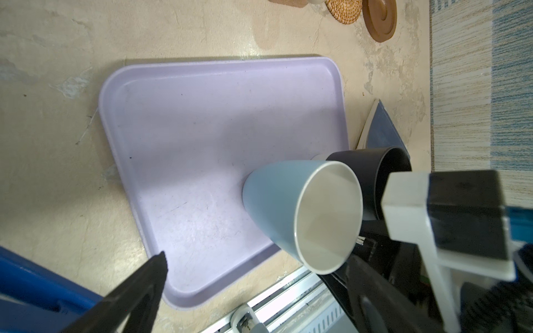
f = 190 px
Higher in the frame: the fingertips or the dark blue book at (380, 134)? The dark blue book at (380, 134) is higher in the frame.
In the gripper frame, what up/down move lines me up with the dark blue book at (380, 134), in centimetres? Shift 3.3 centimetres down.
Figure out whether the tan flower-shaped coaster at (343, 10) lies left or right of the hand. Should be right.
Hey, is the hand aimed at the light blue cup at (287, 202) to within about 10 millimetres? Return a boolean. False
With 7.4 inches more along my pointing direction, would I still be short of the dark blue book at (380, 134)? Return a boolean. True
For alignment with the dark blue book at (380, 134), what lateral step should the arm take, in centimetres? Maybe 24.8 centimetres to the right.
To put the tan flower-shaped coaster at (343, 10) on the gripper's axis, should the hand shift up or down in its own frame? Shift up.
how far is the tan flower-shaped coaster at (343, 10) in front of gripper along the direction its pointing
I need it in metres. Estimated 0.309 metres.
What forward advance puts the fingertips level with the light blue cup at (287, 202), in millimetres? The light blue cup at (287, 202): 54 millimetres.
